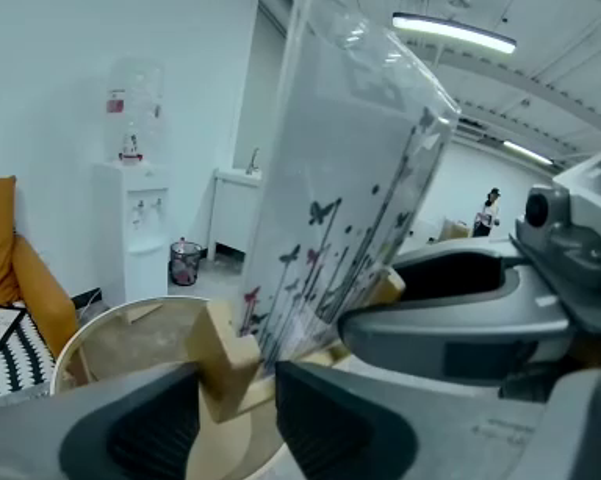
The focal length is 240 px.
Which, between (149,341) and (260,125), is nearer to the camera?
(149,341)

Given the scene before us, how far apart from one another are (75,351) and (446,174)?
6187 millimetres

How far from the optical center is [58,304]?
1.220ft

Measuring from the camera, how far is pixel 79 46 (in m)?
0.53

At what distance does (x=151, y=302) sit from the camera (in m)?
0.63

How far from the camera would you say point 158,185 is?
92.6cm

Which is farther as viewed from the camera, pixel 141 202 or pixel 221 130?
pixel 221 130

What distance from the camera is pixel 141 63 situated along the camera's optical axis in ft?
2.26

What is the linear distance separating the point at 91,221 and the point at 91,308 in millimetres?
504

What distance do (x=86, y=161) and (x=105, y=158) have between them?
0.11 meters

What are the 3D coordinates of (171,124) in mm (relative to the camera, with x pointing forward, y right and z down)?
(1167, -726, -705)

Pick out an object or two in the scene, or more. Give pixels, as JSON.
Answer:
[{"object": "clear panel", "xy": [352, 180]}]

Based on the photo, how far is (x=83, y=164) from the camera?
2.466 feet

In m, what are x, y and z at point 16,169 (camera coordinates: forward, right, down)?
(0.468, -1.062, -0.293)

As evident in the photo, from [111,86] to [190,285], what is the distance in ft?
4.21

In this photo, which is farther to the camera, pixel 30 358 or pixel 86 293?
pixel 86 293

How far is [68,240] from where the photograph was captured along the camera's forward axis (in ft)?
2.51

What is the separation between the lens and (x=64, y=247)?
29.87 inches
